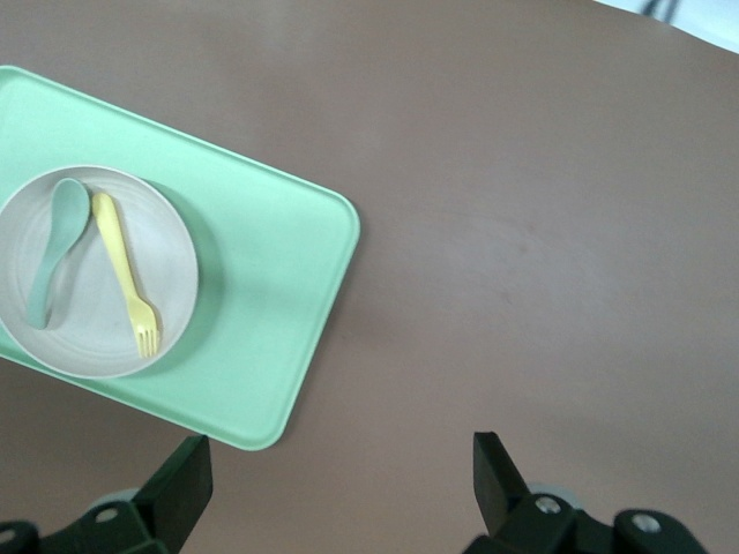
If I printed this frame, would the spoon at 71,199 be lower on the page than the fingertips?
No.

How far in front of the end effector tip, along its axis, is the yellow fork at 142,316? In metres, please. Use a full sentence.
The gripper's remaining advance to be level with the yellow fork at 142,316 is 0.266 m.

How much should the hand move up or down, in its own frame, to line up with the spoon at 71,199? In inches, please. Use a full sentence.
The up/down offset of the spoon at 71,199 from the tool axis, in the gripper's own frame, is 4.1 in up.

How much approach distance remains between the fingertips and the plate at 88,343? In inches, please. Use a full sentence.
Projected onto the approach axis, the distance from the fingertips to the plate at 88,343 comes to 10.6 in.

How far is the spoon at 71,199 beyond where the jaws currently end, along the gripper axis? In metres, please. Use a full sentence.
The approach depth from the fingertips to the spoon at 71,199 is about 0.258 m.

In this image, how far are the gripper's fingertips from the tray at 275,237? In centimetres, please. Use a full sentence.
The distance separating the tray at 275,237 from the fingertips is 29.1 cm.

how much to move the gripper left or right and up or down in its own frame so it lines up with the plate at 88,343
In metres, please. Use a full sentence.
To line the gripper up with the plate at 88,343 in its own frame, it should move 0.265 m to the left and 0.035 m down.

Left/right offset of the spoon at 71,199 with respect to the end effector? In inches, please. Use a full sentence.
The left/right gap between the gripper fingers and the spoon at 71,199 measures 10.3 in to the left.

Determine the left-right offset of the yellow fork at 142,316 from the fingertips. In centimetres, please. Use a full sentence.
The arm's lateral step to align the jaws with the yellow fork at 142,316 is 20.7 cm to the left.

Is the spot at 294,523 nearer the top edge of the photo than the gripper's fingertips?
No.

